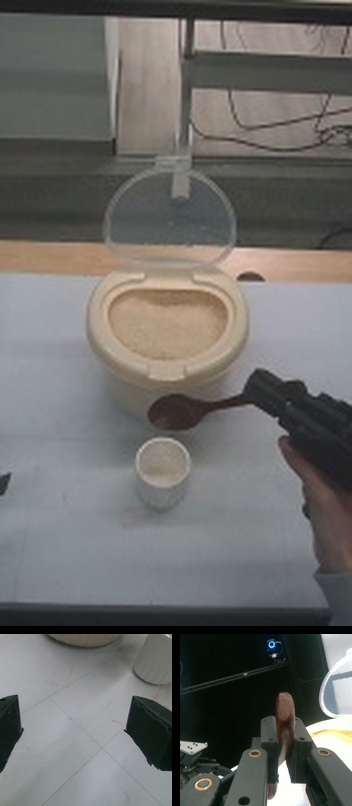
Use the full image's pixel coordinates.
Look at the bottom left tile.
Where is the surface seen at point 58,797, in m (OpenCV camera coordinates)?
(-0.025, 0.071, 0.139)

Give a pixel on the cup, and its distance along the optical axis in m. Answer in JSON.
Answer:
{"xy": [168, 655], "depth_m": 0.205}

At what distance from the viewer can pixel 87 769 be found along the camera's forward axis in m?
0.16

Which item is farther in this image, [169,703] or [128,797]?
[169,703]

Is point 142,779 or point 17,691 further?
point 17,691

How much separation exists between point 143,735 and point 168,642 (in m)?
0.15

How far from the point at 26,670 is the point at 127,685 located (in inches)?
5.87

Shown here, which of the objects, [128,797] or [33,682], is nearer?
[128,797]

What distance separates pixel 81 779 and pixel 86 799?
0.057 ft

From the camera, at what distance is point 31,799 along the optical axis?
13.3 cm

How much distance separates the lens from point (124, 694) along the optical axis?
0.23m

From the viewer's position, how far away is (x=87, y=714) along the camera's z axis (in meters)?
0.20

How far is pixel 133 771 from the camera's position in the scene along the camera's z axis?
16.9cm

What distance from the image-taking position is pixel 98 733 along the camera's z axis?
186 mm

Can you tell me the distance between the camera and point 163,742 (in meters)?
0.08

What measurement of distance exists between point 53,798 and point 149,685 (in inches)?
8.17

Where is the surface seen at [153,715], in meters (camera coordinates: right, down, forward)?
(0.036, -0.003, 0.089)

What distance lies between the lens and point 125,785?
0.16 m
